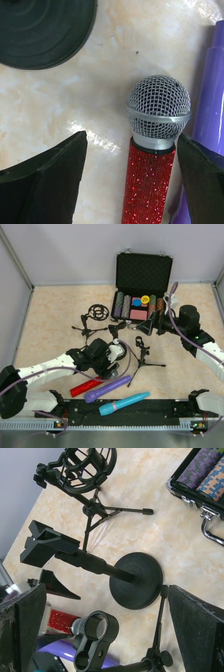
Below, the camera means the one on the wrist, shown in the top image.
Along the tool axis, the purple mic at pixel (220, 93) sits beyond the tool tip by 3.1 cm.
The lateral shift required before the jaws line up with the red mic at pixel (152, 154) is 1.7 cm to the right.
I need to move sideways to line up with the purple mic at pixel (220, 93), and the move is 7.1 cm to the right.
